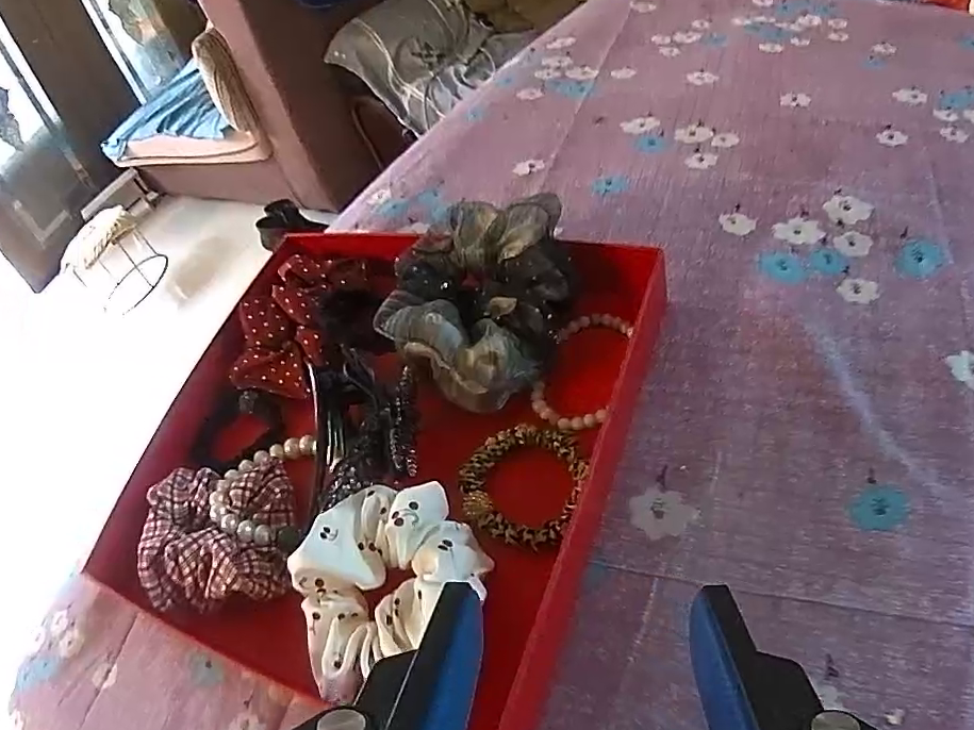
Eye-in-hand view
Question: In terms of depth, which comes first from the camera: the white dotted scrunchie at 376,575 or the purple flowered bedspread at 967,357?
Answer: The white dotted scrunchie.

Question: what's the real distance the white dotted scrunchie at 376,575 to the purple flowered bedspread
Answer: 27.8 centimeters.

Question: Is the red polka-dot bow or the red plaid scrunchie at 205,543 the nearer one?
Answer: The red plaid scrunchie.

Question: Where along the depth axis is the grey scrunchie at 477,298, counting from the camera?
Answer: 29.1 centimeters.

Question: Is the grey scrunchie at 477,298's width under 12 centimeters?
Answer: Yes.

